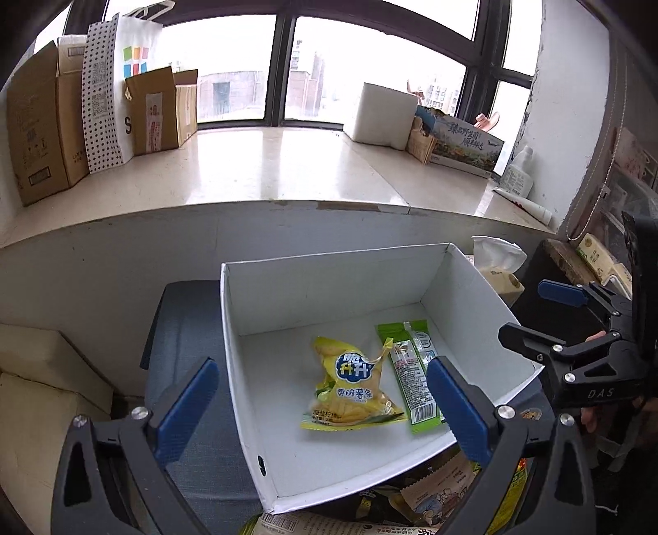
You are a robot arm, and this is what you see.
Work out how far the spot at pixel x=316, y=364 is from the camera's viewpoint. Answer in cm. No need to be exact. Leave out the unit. 29
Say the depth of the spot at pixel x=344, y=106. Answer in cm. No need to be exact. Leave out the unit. 70
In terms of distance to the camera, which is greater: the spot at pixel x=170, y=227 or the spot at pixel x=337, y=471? spot at pixel x=170, y=227
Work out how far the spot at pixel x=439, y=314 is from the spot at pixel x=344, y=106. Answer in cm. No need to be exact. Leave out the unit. 74
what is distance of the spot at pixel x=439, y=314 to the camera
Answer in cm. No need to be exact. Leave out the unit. 34
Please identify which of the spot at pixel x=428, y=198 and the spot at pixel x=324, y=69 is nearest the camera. spot at pixel x=428, y=198
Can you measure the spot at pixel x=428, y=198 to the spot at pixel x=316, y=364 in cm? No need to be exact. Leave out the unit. 33
